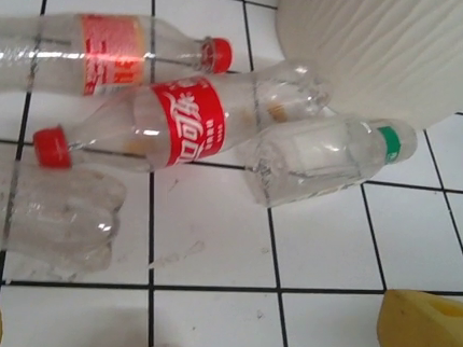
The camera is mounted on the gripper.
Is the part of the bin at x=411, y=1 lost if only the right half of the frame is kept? No
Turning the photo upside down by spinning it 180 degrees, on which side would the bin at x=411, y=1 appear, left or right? Left
